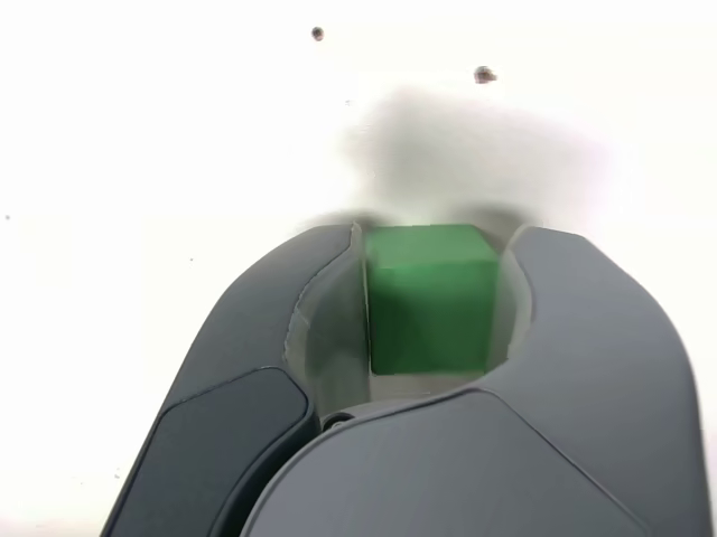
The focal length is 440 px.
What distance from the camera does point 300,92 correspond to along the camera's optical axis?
152 mm

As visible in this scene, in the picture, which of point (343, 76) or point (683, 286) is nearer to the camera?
point (343, 76)

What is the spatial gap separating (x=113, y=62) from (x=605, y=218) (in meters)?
0.186

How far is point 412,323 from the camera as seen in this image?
0.407 feet

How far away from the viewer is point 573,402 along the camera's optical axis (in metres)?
0.062

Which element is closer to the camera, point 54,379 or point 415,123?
point 415,123

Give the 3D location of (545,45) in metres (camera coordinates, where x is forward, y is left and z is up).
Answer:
(0.144, -0.063, 0.075)

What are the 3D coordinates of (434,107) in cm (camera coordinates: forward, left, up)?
(15.2, -2.8, 5.6)

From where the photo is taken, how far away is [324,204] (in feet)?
0.544

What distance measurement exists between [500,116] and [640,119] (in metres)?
0.049

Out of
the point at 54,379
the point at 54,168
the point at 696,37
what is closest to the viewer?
the point at 696,37

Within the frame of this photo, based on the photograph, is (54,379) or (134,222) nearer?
(134,222)

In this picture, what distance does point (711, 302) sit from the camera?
175 mm

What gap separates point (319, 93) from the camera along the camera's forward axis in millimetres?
152

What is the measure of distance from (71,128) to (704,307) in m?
0.255

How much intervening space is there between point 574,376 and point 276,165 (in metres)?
0.126

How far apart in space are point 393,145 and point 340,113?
0.022m

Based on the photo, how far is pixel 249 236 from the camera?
0.561ft

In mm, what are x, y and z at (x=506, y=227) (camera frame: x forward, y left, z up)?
(167, -58, 16)

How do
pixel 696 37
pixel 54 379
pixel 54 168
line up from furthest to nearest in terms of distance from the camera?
1. pixel 54 379
2. pixel 54 168
3. pixel 696 37

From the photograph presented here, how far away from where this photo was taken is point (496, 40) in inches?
5.68

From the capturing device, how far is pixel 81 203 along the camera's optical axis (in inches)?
6.60

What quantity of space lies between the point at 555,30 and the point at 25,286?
0.224 metres
